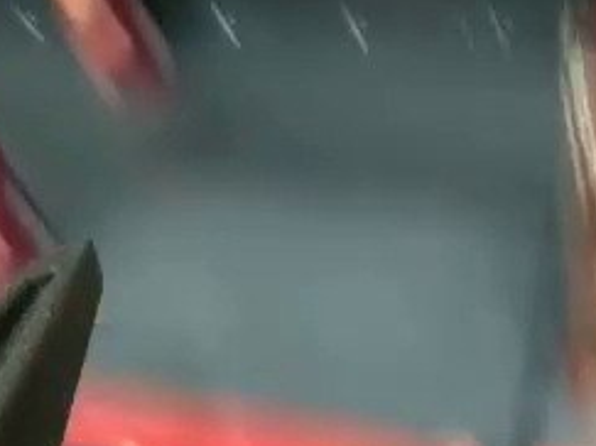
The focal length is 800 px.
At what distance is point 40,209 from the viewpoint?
0.490 m

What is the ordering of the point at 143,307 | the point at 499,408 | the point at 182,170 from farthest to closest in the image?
the point at 182,170, the point at 143,307, the point at 499,408

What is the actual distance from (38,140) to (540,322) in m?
0.350

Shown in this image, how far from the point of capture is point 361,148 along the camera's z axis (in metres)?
0.478

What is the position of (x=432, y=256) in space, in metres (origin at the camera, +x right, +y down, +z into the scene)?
(0.069, 0.017, 0.406)

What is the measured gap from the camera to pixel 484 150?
1.499 feet

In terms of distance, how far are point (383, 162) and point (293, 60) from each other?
0.426 feet

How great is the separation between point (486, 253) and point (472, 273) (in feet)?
0.050

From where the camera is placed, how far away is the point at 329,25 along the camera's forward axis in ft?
1.843

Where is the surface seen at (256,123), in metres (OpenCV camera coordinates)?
(-0.025, -0.062, 0.514)

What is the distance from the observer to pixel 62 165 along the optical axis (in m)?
0.520

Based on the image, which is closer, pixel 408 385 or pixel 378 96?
pixel 408 385

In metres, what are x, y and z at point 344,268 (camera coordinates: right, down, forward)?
(0.024, 0.024, 0.411)

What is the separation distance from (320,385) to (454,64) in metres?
0.256

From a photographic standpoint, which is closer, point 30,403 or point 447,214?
point 30,403

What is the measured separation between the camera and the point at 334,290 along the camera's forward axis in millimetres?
401

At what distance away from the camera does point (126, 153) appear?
0.516 m

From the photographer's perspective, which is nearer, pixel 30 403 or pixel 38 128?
pixel 30 403

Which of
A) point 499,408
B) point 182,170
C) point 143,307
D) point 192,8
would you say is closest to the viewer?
point 499,408

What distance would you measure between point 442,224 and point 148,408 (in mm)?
176

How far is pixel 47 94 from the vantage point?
0.586 meters

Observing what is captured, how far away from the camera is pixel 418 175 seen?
0.452m

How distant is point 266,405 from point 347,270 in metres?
0.087
